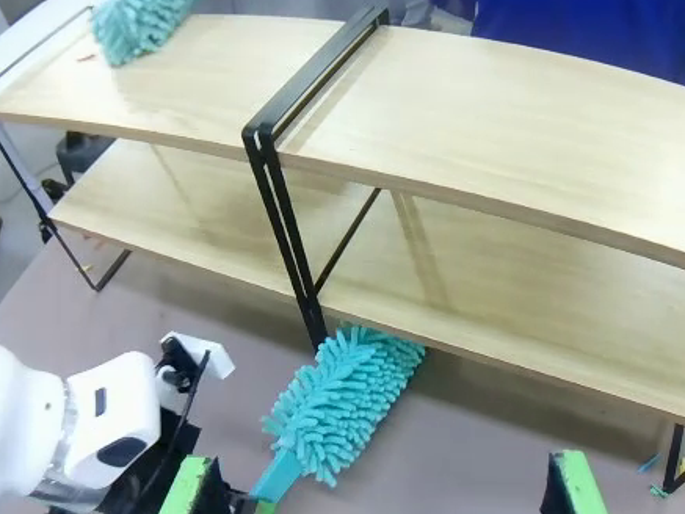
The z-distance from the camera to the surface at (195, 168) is 69 centimetres.
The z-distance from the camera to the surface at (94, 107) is 48 centimetres.
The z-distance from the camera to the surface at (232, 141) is 41 centimetres.
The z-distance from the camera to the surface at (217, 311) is 75 centimetres.
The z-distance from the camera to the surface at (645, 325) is 46 centimetres.
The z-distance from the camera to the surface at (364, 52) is 47 centimetres.
